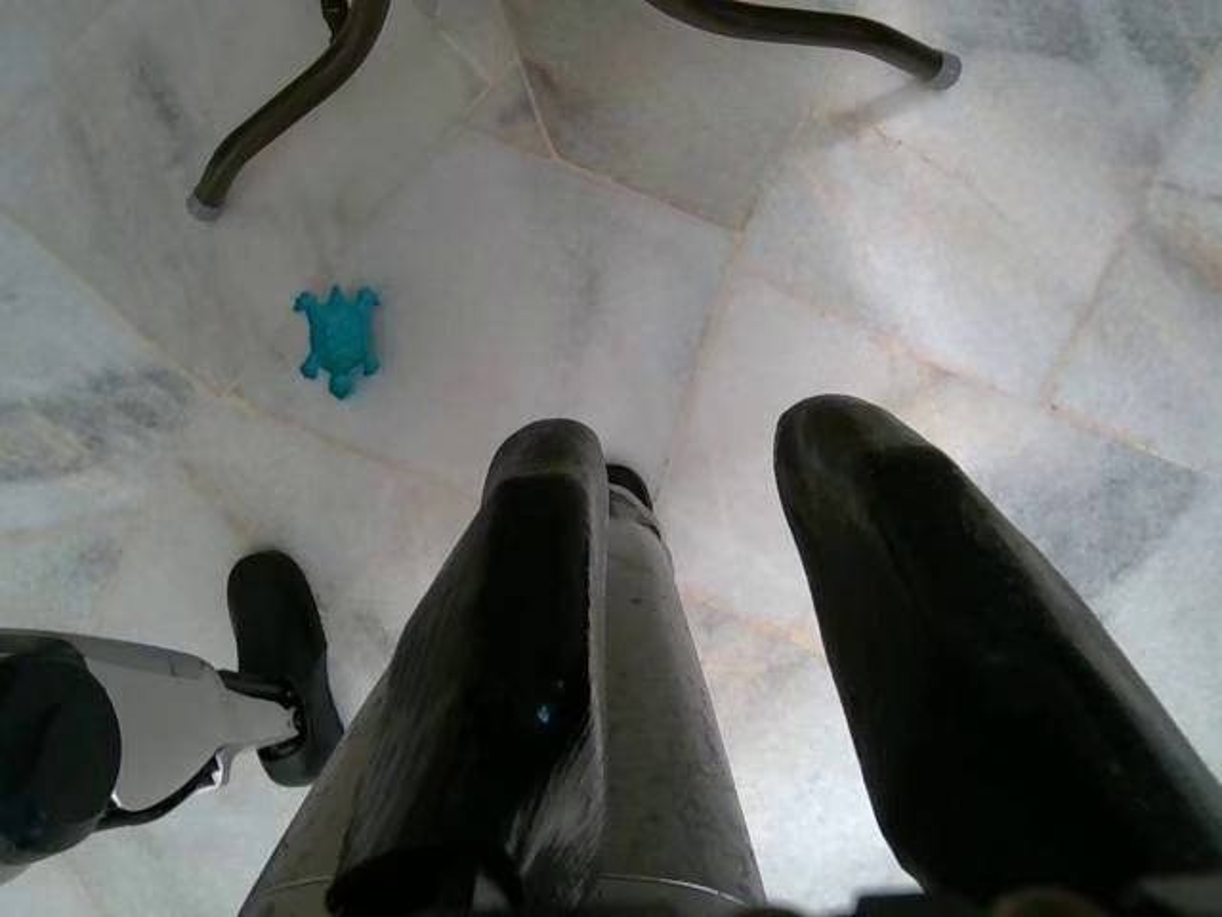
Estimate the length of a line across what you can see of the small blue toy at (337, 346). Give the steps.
Actual size ≈ 9.3 cm
Opposite edges: (337, 285), (337, 398)
Size in pixels = 398 − 285 = 113 px
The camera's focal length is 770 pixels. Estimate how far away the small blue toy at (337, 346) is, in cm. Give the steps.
Distance = focal length × actual size / size in pixels = 770 × 9.3 / 113 = 63.4 cm
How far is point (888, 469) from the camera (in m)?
0.075
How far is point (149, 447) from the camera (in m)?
0.658
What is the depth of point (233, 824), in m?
0.672
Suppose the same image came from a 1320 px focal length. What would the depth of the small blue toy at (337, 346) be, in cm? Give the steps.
Distance = focal length × actual size / size in pixels = 1320 × 9.3 / 113 = 108.6 cm
